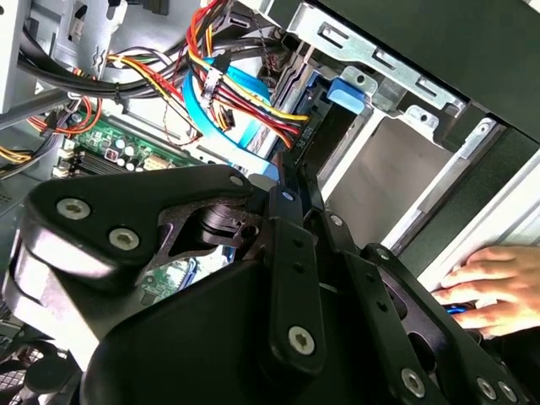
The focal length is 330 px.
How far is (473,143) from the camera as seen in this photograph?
0.15m

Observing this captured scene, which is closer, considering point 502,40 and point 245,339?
point 245,339

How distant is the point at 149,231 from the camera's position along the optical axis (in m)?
0.07

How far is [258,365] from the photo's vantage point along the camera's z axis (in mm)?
64

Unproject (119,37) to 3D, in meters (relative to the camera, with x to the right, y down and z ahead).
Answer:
(-0.123, -0.135, 0.272)

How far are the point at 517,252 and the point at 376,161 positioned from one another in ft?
0.77

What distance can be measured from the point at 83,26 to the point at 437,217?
0.819 ft

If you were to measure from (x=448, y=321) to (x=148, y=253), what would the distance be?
88 millimetres

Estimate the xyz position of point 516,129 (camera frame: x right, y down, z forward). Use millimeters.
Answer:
(107, -31, 142)

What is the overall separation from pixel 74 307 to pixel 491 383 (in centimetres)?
9.7

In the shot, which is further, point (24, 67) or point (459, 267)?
point (459, 267)

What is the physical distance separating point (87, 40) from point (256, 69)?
0.13 meters

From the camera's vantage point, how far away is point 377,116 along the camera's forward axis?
15.6 cm

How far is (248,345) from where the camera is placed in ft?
0.22

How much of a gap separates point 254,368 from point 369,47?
0.399 ft

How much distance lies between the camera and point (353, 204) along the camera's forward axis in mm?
281

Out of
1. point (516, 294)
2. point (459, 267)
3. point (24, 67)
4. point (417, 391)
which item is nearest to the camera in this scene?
point (417, 391)

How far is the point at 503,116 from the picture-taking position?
0.14 meters

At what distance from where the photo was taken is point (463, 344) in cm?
9.0

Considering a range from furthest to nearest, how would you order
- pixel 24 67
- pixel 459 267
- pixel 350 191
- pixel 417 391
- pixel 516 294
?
pixel 459 267
pixel 516 294
pixel 350 191
pixel 24 67
pixel 417 391

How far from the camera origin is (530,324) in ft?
1.18

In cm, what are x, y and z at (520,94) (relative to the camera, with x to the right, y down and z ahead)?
(10.2, -4.4, 13.4)

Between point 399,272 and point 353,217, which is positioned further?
point 353,217
